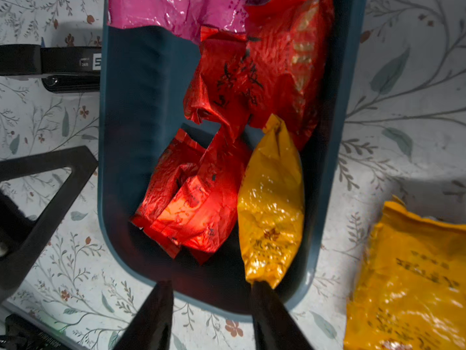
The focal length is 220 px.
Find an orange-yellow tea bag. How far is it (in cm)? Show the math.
Position in the image: (270, 199)
Edges: (238, 201), (304, 201)
Apparent size = 304 - 238 = 66 px
Actual size: about 4.3 cm
Depth = focal length * actual size / apparent size = 220 * 4.3 / 66 = 14.3 cm
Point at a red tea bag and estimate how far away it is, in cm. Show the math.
Position in the image: (288, 25)
Edges: (251, 62), (325, 61)
Apparent size = sqrt((325 - 251)^2 + (62 - 61)^2) = 74 px
Actual size: about 4.2 cm
Depth = focal length * actual size / apparent size = 220 * 4.2 / 74 = 12.5 cm
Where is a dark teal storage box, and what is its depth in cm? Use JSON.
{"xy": [150, 60], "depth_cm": 20.1}
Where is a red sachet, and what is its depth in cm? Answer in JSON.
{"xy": [179, 160], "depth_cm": 19.2}
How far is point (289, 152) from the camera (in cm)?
13.2
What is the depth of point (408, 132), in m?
0.156
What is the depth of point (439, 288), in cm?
12.4
